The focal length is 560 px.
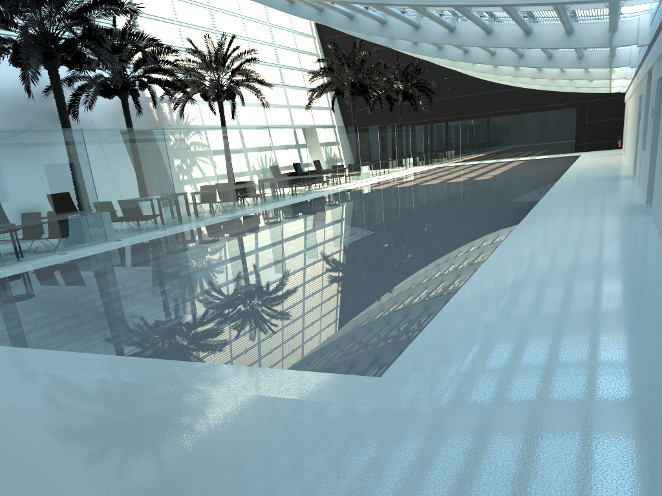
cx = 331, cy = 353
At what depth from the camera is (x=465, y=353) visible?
14.6 ft

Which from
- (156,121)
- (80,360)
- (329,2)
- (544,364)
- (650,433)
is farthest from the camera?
(156,121)

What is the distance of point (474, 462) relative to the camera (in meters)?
2.93

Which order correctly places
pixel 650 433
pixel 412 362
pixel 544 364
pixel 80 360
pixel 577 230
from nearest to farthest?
pixel 650 433 → pixel 544 364 → pixel 412 362 → pixel 80 360 → pixel 577 230

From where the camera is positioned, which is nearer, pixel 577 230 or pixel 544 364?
pixel 544 364

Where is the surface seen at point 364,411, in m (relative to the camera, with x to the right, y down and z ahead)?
(0.21, 0.37, 3.62)

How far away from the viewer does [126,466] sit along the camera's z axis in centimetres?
324

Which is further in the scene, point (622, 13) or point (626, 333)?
point (622, 13)

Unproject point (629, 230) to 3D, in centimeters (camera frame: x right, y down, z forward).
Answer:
(459, -188, 867)

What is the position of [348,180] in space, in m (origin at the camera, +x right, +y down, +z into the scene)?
(0.82, -8.21, 26.82)

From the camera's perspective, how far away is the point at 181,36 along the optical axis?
26.9 m

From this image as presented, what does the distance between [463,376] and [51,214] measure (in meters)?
11.6

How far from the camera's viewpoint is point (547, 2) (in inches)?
337

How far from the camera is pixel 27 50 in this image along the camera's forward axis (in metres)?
12.1

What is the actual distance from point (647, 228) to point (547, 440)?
7199mm

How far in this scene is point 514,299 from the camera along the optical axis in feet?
18.7

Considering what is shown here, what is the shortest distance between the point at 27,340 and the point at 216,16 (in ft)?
96.5

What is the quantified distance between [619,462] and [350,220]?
38.2 ft

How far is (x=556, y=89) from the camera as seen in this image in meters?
34.9

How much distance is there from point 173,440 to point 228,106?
29.4 meters

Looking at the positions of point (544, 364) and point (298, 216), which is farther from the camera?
point (298, 216)

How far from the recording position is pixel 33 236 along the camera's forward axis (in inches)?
480

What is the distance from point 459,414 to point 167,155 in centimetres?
1462
